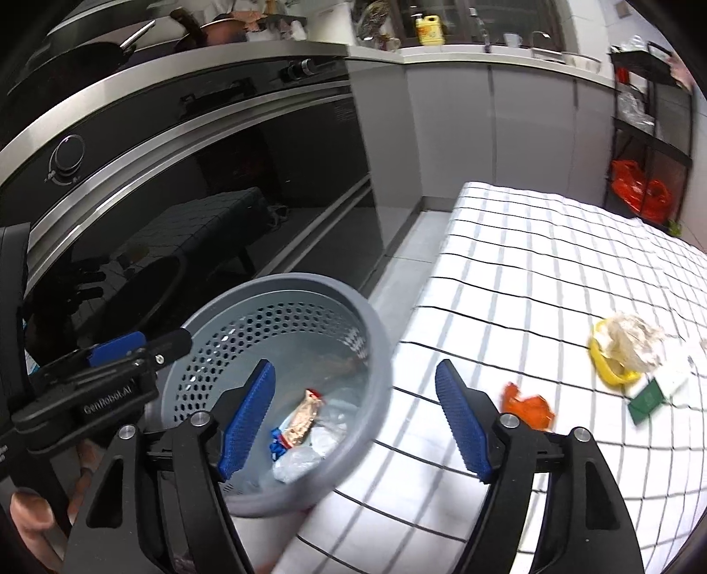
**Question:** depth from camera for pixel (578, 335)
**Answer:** around 201 mm

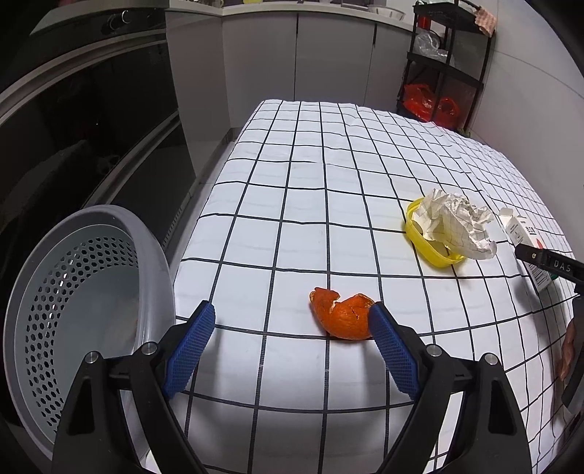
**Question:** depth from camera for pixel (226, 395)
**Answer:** around 103 mm

